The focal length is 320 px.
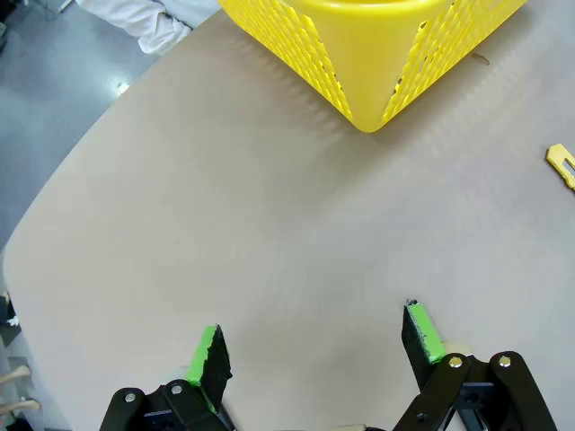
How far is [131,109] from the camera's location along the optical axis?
0.30m

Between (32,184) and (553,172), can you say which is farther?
(32,184)

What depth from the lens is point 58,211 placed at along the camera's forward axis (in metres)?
0.31

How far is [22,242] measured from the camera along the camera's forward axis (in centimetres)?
32.1

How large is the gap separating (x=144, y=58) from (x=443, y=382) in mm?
1924

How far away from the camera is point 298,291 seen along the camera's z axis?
25.3 cm

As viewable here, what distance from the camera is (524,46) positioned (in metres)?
0.23

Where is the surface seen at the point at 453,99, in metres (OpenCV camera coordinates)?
(0.140, -0.117, 0.245)

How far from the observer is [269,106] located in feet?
0.90

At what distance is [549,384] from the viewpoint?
0.20 metres

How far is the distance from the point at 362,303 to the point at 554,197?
0.647 ft

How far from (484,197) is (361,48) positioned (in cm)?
18.5

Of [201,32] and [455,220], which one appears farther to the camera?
[201,32]

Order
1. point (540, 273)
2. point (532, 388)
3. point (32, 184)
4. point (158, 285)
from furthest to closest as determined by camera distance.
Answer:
point (32, 184), point (158, 285), point (540, 273), point (532, 388)

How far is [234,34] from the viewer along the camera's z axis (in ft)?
0.95

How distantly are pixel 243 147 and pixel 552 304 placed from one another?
0.31m

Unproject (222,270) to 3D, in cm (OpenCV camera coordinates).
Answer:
(-6.0, 3.3, 26.7)

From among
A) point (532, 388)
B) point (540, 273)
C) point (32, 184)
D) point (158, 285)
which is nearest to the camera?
point (532, 388)

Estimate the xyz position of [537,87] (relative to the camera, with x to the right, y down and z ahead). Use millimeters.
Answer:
(237, -141, 230)

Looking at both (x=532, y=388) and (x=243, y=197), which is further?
(x=243, y=197)

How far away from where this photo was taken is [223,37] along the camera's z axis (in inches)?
11.55

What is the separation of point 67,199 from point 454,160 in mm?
398

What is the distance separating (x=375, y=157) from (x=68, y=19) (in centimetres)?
289.6
